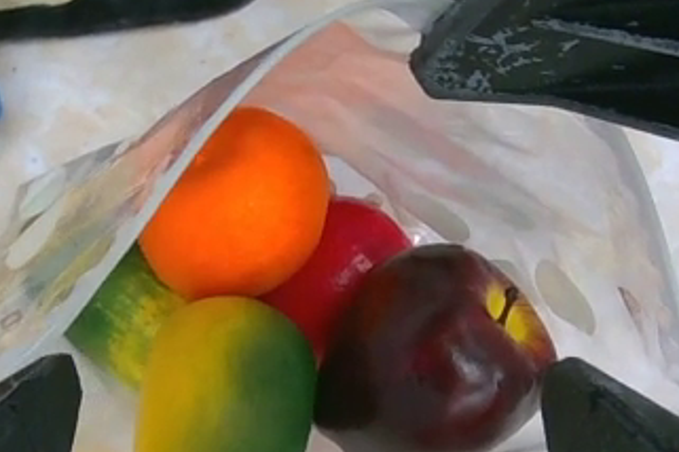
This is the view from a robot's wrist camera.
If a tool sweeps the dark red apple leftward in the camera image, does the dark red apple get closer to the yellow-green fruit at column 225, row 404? yes
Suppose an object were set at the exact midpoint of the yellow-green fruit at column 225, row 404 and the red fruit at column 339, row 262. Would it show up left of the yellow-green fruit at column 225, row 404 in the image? no
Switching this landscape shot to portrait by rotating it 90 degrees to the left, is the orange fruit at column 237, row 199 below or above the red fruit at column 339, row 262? below
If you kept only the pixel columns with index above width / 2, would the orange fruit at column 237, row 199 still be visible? no
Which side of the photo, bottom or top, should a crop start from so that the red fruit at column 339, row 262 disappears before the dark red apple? top
